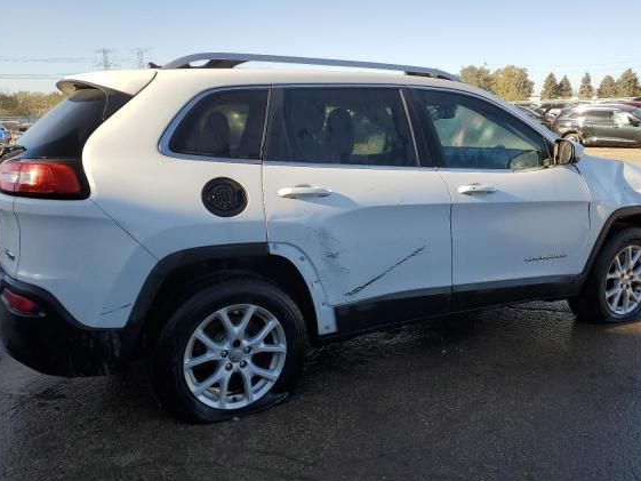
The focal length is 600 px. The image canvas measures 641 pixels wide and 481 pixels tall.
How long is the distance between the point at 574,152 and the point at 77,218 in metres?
3.14

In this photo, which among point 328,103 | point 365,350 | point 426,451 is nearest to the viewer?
point 426,451

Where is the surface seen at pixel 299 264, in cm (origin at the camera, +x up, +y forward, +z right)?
(-13, 317, -11)

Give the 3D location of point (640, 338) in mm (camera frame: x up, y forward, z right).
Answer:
(-713, 4334, 2322)

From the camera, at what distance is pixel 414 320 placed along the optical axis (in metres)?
3.65

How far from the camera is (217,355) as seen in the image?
10.1 ft

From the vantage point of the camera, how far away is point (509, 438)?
296cm

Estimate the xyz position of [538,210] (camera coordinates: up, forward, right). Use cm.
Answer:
(20, 394, 143)

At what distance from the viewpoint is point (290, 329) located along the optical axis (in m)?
3.20

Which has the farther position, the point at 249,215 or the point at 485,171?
the point at 485,171

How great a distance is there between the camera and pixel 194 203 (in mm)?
2888

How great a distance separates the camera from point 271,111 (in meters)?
3.22

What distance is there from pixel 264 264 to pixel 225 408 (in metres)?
0.78

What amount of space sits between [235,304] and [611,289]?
304 centimetres

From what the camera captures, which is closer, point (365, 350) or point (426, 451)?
point (426, 451)

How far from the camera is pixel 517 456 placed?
280cm

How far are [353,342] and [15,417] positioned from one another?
2.21m

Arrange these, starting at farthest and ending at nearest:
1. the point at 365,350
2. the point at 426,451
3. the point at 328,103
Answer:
the point at 365,350 > the point at 328,103 > the point at 426,451

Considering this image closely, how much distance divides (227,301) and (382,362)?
137cm

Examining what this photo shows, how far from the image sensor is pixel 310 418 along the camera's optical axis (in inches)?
125

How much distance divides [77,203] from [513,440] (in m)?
2.35

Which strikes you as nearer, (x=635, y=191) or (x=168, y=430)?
(x=168, y=430)

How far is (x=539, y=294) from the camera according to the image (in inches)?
162
